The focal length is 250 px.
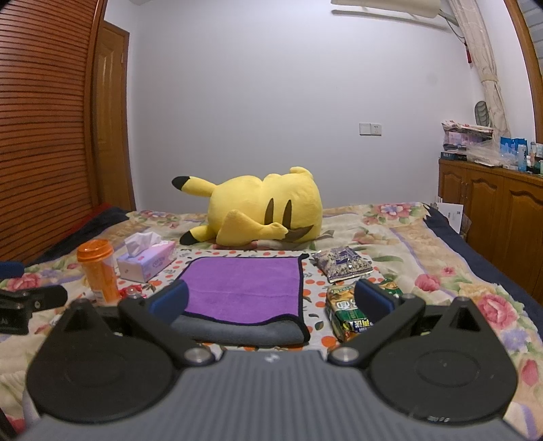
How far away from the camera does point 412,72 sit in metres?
1.48

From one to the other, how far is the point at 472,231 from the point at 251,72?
192.3 centimetres

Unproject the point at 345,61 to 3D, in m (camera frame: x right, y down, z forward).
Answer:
(0.547, -1.210, 1.546)

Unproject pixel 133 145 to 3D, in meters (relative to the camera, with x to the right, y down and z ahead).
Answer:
(-1.252, -0.696, 1.921)

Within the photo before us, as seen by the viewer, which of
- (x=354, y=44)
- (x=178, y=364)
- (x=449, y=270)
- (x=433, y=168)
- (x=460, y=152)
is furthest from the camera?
(x=433, y=168)

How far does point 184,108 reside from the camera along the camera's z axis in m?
1.78

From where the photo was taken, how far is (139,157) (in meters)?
1.95

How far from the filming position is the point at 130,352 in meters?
0.05

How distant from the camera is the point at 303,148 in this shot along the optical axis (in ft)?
5.83

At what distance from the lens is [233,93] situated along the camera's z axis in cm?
171.4

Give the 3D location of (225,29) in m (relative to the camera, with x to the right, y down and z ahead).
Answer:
(-0.387, -1.561, 1.556)

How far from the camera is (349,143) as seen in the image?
1724 millimetres

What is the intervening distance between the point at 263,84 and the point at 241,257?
4.913 ft

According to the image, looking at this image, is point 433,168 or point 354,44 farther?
point 433,168

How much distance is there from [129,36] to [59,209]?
1986mm

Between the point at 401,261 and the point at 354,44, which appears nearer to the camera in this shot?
the point at 401,261

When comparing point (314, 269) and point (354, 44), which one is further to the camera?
point (354, 44)

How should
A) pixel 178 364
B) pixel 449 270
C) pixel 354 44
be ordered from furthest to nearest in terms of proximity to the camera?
pixel 354 44 → pixel 449 270 → pixel 178 364

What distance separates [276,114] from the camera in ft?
5.68

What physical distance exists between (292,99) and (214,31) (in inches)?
35.74

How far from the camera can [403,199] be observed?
5.838ft

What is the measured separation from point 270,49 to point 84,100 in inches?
54.38

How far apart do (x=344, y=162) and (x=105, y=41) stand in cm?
224.5
